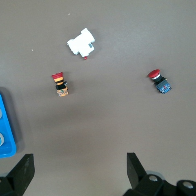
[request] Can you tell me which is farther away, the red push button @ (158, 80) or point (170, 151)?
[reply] The farther one is point (170, 151).
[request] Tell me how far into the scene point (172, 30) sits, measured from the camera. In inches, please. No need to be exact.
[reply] About 20 in from the camera.
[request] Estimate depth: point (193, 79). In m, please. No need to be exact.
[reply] The depth is 0.54 m.
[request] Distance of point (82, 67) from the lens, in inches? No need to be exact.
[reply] Maybe 21 in.
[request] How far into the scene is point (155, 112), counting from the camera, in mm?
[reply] 565 mm.
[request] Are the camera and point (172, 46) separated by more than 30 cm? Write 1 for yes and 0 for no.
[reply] 1
